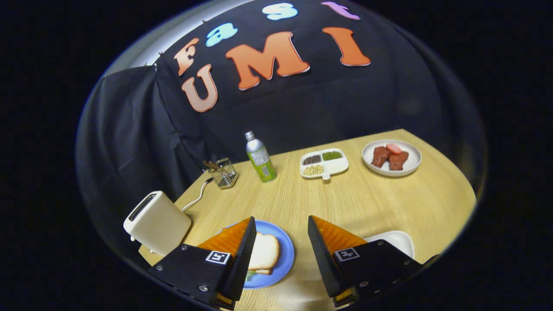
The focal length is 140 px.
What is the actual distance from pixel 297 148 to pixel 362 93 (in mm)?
471

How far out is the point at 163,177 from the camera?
809mm

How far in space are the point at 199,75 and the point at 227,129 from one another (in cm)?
46.6

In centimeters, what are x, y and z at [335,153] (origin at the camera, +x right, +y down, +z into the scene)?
(20.7, -3.3, 50.3)

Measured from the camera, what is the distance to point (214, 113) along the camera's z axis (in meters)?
0.758

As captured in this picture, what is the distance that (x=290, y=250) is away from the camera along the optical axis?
0.210 metres

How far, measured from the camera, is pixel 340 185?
1.185 ft

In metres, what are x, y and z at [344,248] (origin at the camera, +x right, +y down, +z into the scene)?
(0.045, 0.070, 0.073)

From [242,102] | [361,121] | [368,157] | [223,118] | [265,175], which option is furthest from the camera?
[223,118]

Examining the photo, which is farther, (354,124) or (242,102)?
(242,102)

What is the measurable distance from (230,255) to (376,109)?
75.5 centimetres

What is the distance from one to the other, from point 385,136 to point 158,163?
144.8 cm

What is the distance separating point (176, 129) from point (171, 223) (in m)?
0.969

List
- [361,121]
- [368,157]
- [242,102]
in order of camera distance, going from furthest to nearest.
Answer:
[242,102]
[361,121]
[368,157]

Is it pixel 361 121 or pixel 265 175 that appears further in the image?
pixel 361 121

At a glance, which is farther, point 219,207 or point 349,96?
point 349,96

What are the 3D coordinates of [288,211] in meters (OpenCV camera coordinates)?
(0.021, 0.147, 0.341)

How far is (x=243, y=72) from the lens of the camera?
568mm

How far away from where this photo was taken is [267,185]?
0.483 meters

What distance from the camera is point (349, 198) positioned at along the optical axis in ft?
1.005

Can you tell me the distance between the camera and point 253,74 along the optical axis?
56.3 centimetres

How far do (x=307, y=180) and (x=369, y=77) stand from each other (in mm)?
607

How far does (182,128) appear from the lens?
0.910 m
